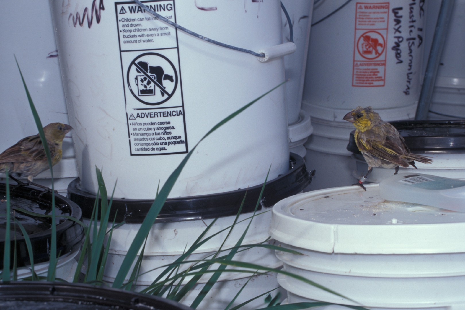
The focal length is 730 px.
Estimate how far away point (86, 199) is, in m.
0.971
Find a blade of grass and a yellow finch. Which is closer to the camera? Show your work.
Blade of grass: at (51, 174), depth ~ 77.9 cm
Yellow finch: at (380, 142), depth ~ 103.2 cm
Compare the depths: 77.9 < 103.2
Closer: blade of grass
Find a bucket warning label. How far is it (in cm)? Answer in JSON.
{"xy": [370, 44], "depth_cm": 134.3}
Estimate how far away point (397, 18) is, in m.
1.332
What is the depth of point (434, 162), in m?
1.034
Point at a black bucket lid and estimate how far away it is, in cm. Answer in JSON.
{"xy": [201, 201], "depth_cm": 93.1}
